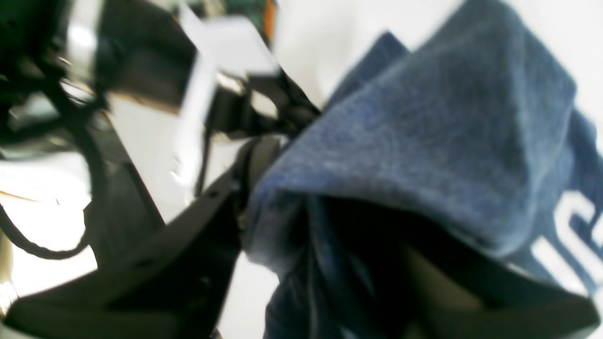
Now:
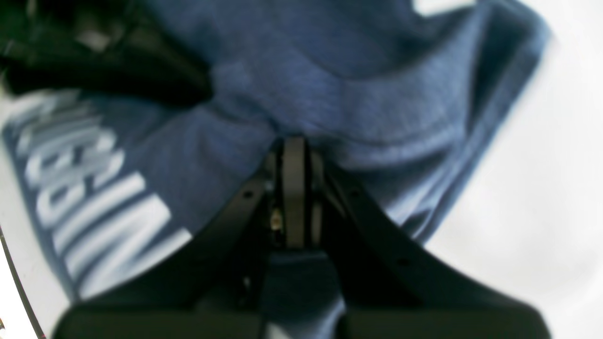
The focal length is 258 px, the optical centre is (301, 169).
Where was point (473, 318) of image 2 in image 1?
on the gripper
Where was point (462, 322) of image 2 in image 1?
on the gripper
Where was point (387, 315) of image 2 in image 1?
on the gripper
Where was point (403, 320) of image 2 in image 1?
on the gripper
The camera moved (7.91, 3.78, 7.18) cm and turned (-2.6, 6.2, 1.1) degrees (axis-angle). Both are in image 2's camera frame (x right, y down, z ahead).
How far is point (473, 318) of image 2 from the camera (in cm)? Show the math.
Same point in image 1: it moves with the camera, so can't triangulate
Depth ~ 3.8 cm
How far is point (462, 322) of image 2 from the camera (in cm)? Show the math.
Same point in image 1: it moves with the camera, so can't triangulate
Depth ~ 3.8 cm
